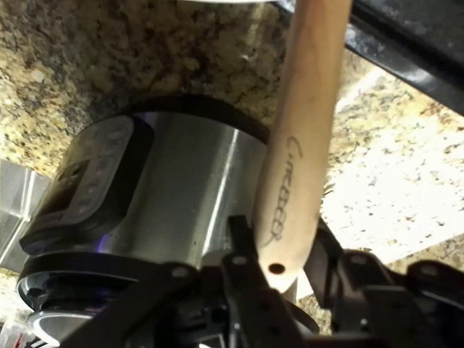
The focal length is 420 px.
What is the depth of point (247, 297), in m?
0.101
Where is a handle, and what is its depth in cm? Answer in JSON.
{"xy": [292, 177], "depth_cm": 14.6}
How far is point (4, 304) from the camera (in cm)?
119.7
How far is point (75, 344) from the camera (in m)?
0.091
